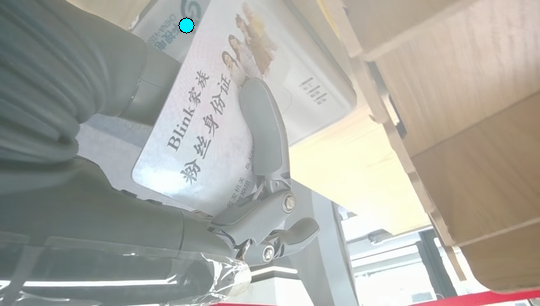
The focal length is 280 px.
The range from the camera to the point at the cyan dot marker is 11.7 centimeters.
